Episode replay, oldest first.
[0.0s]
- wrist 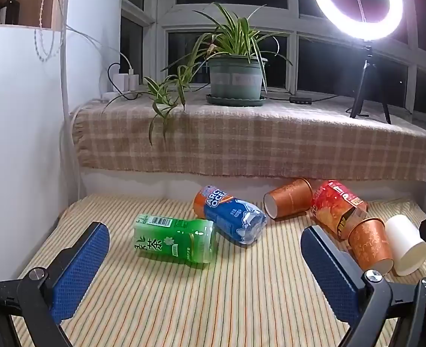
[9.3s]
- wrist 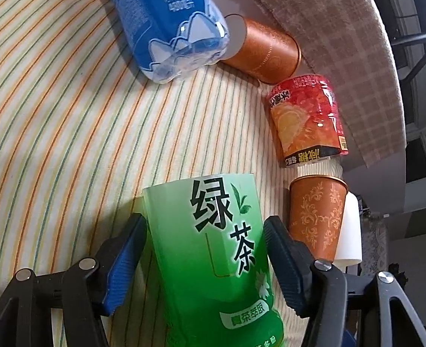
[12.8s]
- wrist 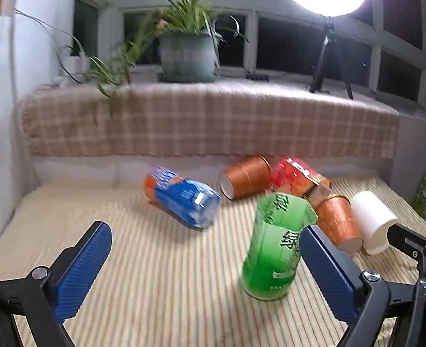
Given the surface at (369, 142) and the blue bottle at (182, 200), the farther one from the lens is the surface at (369, 142).
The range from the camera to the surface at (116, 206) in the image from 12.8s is 38.9 centimetres.
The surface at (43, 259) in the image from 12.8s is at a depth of 25.2 centimetres.
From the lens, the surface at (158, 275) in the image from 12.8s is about 27.2 centimetres away.
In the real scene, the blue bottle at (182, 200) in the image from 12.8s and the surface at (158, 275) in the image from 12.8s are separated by 11.7 centimetres, point to point.
